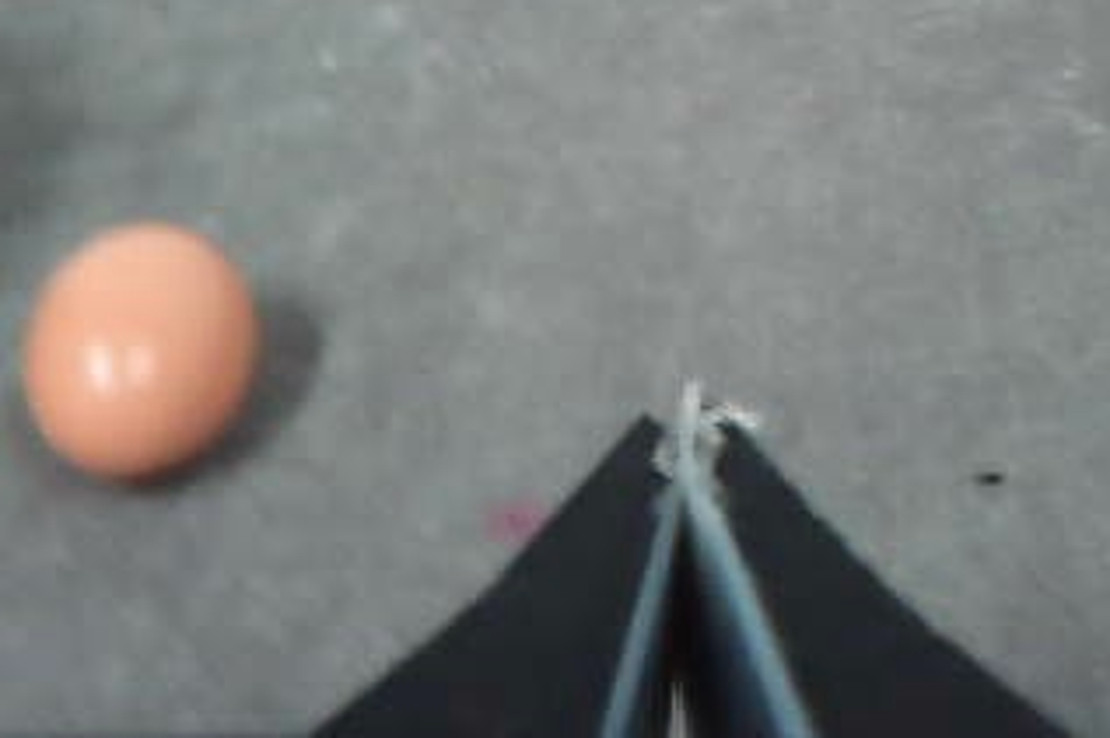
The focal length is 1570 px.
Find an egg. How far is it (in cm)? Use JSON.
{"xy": [141, 348], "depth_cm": 30.4}
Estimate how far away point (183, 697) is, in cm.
27.1
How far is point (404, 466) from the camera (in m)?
0.314
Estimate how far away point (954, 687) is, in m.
0.087
